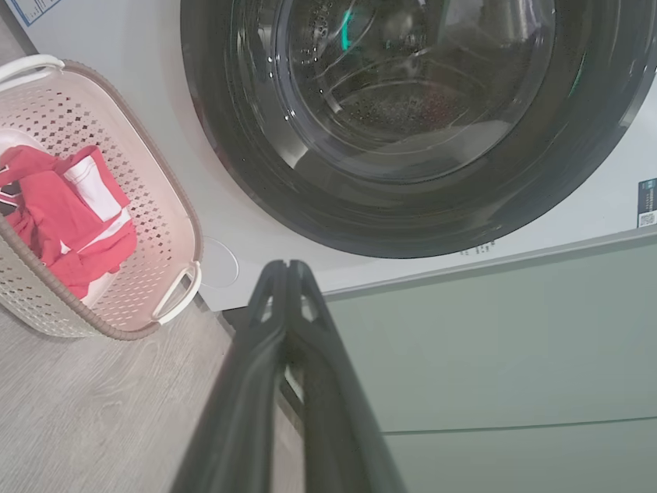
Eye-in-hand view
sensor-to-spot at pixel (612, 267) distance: 570mm.
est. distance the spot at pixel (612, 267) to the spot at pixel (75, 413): 780mm.
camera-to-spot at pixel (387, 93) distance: 508mm.
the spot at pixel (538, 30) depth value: 418mm.
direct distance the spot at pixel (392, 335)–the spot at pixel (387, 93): 424mm.
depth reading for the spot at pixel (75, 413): 479mm.
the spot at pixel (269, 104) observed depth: 488mm.
